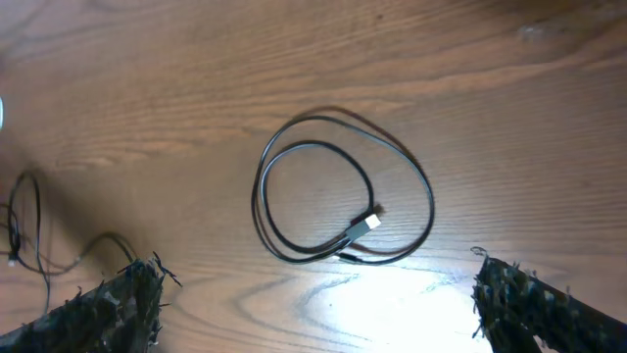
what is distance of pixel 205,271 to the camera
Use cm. Roughly 44.1 cm
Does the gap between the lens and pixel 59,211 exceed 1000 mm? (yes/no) No
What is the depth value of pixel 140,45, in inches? Roughly 17.9 in
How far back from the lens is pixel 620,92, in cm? Roughly 26.8 cm
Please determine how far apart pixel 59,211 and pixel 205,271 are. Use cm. Roughly 31.8 cm
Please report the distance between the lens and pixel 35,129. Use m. Roughly 0.556 m
